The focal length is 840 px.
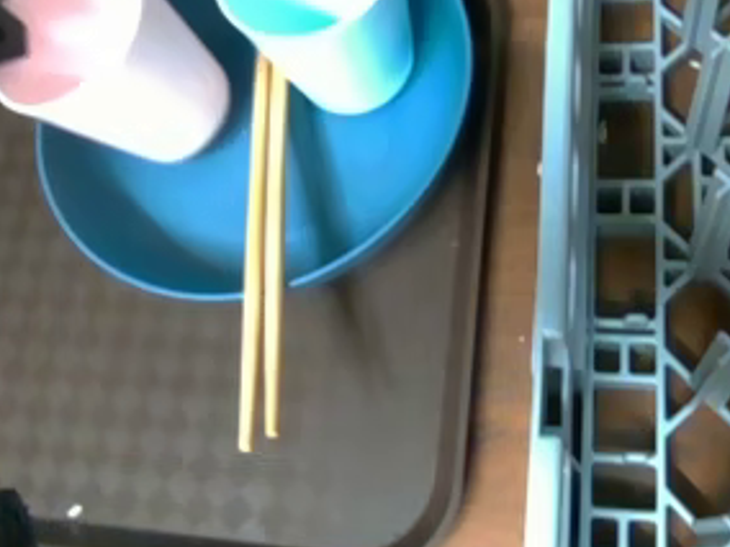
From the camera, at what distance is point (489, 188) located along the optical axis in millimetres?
376

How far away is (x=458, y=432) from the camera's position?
33.5 cm

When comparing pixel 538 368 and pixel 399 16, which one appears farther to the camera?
pixel 399 16

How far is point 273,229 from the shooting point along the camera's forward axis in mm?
341

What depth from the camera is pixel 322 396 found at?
0.36 meters

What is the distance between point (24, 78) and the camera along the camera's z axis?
1.141ft

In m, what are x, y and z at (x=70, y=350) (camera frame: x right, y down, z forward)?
(-0.138, 0.036, 0.403)

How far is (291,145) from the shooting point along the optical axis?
0.41 m

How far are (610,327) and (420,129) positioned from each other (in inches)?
5.02

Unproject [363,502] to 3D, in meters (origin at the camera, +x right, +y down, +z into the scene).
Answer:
(0.000, 0.094, 0.346)

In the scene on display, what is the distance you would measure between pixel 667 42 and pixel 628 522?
21.0 cm

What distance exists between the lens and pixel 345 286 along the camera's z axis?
14.86 inches

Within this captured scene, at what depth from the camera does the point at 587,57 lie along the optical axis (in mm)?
326

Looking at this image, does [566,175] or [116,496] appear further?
[116,496]

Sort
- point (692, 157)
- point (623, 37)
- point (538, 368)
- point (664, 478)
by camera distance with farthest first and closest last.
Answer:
point (623, 37) > point (692, 157) > point (664, 478) > point (538, 368)

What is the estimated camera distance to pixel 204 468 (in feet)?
1.21

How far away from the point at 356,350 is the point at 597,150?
0.447 ft

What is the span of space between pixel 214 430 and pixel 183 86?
0.15 metres

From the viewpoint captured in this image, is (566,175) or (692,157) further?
(692,157)

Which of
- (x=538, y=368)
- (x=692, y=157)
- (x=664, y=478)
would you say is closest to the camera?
(x=538, y=368)

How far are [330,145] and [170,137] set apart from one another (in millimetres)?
73

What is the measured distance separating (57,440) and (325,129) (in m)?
0.19

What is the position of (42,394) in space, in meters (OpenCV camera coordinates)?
(-0.149, 0.056, 0.400)
